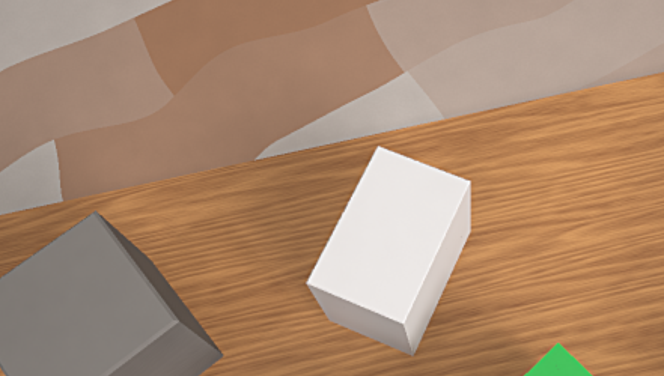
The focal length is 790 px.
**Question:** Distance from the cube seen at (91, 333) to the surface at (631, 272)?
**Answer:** approx. 196mm

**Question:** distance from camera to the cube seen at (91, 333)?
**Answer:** approx. 265mm

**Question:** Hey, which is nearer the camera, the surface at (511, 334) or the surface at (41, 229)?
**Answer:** the surface at (511, 334)

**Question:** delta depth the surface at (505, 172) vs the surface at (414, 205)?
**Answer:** approx. 52mm

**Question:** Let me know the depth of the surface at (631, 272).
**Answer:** approx. 295mm

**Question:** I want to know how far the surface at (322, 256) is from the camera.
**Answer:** approx. 268mm

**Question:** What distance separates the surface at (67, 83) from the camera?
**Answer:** approx. 376mm

